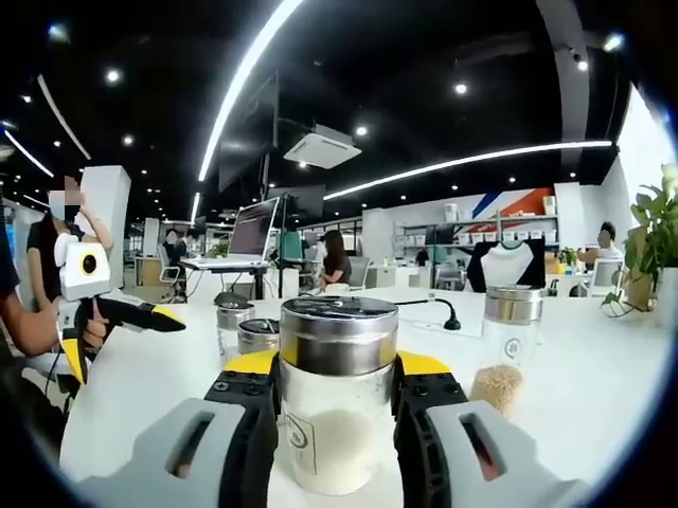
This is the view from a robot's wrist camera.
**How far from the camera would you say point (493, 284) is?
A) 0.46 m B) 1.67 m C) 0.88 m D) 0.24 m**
C) 0.88 m

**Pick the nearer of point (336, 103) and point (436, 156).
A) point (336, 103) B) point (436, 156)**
A) point (336, 103)

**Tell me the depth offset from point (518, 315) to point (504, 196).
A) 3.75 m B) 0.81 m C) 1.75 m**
A) 3.75 m

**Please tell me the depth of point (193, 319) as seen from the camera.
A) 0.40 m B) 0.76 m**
A) 0.40 m

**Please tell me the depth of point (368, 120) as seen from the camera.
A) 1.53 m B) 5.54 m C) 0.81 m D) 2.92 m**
D) 2.92 m

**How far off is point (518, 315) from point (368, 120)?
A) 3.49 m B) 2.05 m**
A) 3.49 m

